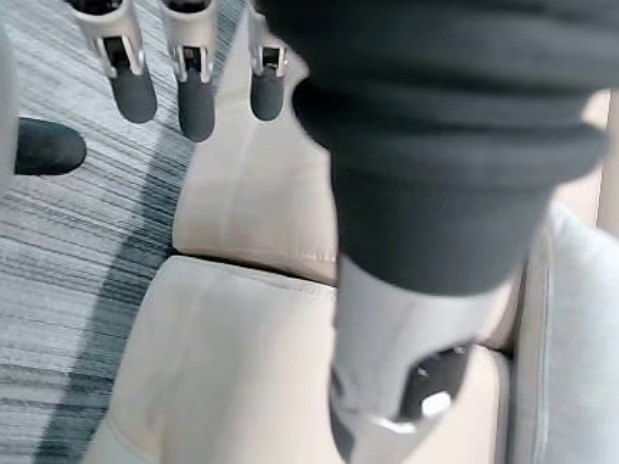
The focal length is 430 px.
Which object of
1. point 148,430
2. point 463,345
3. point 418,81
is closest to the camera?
point 418,81

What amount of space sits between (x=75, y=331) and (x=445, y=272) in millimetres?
595

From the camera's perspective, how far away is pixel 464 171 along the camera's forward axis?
0.208 feet

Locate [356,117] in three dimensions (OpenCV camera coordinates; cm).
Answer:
(0.7, -1.7, 6.3)

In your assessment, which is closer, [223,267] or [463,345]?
[463,345]

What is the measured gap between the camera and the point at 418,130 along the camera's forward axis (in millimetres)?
61

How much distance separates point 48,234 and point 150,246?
132 mm

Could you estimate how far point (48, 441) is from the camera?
53.5 centimetres

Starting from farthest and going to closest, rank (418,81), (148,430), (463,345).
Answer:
(148,430), (463,345), (418,81)

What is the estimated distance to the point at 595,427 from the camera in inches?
17.76

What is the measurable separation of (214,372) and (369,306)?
0.357 m

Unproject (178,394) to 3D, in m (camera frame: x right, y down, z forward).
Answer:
(-0.135, 0.165, 0.440)

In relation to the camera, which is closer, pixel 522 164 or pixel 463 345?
pixel 522 164

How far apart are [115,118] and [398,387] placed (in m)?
0.596

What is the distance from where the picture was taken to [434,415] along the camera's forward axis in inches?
3.98

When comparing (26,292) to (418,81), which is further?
(26,292)

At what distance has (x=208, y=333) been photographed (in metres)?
0.435

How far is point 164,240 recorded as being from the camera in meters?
0.620

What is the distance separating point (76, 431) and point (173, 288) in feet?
0.750

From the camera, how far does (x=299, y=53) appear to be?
0.213ft

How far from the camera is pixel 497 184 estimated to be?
0.065m

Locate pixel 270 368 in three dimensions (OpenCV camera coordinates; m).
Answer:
(-0.034, 0.112, 0.363)

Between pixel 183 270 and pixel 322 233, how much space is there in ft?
0.819
